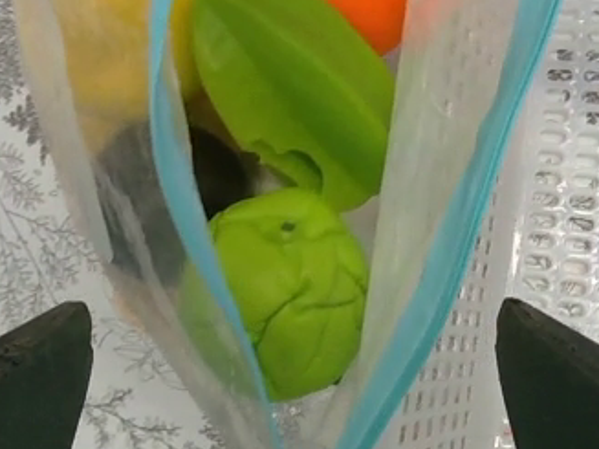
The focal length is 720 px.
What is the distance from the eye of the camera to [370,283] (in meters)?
0.243

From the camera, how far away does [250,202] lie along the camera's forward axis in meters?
0.251

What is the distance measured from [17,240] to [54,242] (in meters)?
0.024

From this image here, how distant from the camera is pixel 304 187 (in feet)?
0.863

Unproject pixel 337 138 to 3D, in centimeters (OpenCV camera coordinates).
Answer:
(1.3, -3.0, 25.4)

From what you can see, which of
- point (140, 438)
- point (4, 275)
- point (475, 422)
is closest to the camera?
point (475, 422)

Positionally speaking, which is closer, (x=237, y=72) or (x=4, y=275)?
(x=237, y=72)

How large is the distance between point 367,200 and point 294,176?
29 millimetres

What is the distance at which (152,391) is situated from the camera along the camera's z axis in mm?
365

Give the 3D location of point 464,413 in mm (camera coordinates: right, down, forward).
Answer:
(71, 81, 308)

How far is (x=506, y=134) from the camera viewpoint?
0.582ft

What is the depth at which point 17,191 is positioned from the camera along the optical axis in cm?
40.3

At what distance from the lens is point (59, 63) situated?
0.227m

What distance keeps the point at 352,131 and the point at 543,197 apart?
0.118 metres

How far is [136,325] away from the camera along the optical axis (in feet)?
1.221

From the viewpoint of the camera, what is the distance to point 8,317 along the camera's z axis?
39.4 centimetres

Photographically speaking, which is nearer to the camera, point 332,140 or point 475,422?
point 332,140

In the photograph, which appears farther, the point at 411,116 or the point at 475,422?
the point at 475,422

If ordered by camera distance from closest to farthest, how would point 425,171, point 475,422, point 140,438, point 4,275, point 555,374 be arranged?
point 555,374, point 425,171, point 475,422, point 140,438, point 4,275

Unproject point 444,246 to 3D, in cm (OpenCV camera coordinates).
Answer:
(3.8, 0.6, 18.8)

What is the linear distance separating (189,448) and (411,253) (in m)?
0.187

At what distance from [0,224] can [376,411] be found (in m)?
0.286

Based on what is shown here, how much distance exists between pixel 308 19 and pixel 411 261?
8.9 cm
